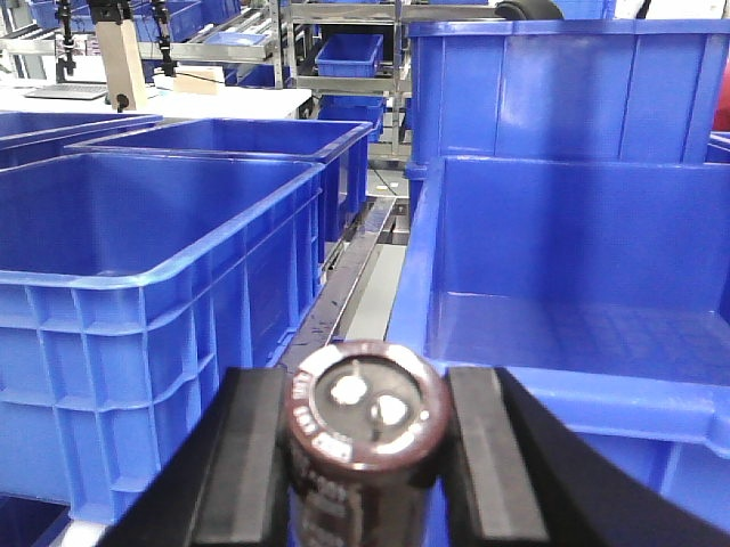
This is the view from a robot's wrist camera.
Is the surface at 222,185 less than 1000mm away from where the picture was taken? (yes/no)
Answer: Yes.
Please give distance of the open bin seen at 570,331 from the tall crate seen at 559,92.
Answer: 259mm.
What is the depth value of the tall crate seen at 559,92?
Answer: 620mm.
